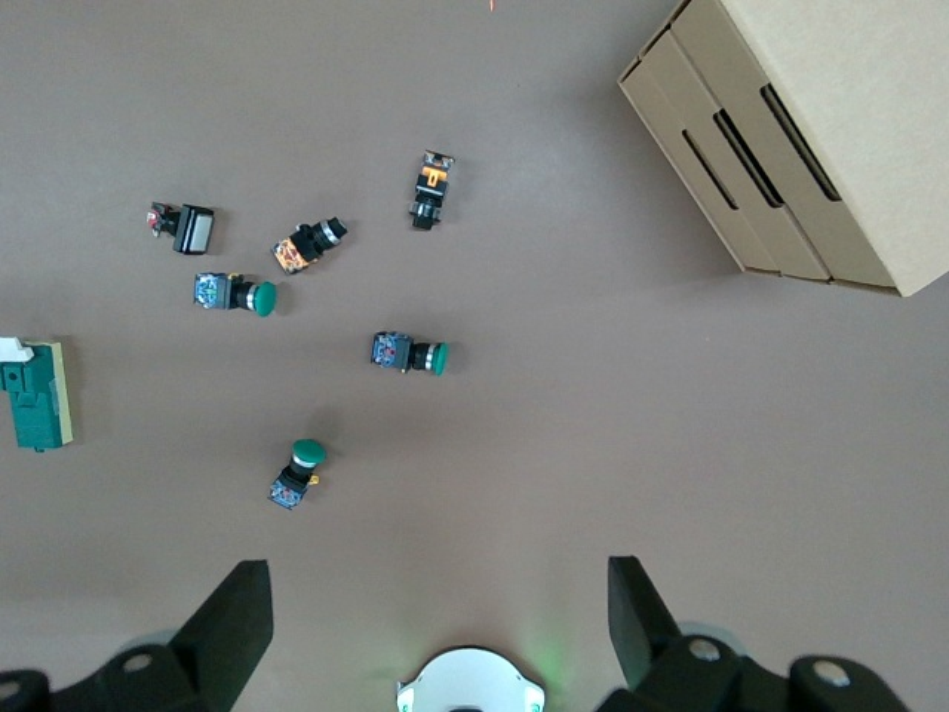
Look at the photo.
planar fingertip move to the slotted cardboard box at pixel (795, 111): Right by 0.21 m, up by 0.19 m
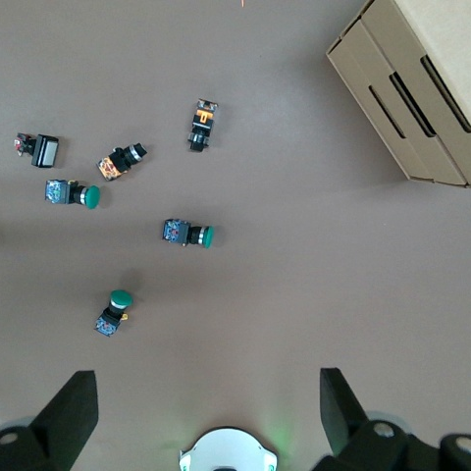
planar fingertip move to the slotted cardboard box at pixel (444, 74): Right by 0.21 m, up by 0.19 m
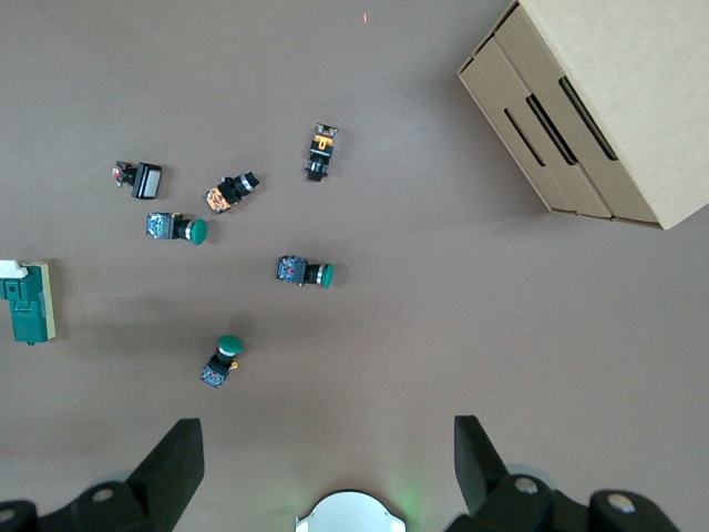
planar fingertip move to the slotted cardboard box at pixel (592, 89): Right by 0.21 m, up by 0.19 m
